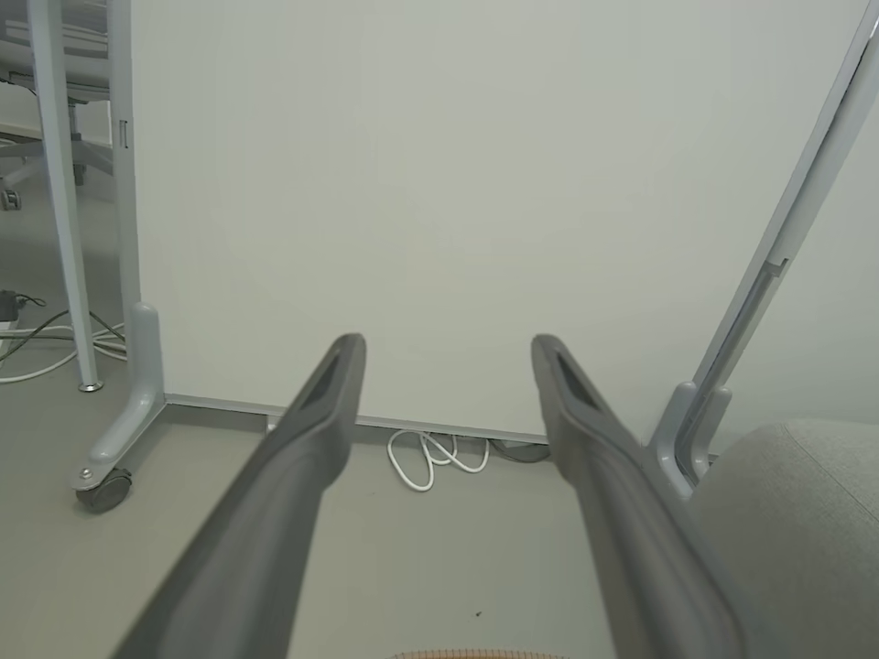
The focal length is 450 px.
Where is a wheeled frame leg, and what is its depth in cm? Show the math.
Location: (101, 483)
Opposite edges: (91, 510), (159, 327)
Span in the image = √((159 - 91)² + (510 - 327)²) = 195 px
Actual span ≈ 27.5 cm
Distance = focal length · actual span / span in the image = 450 · 27.5 / 195 = 63.5 cm
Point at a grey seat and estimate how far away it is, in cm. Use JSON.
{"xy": [878, 524], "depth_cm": 42.3}
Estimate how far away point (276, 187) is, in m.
0.628
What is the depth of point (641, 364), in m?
0.814
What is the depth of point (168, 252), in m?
0.652
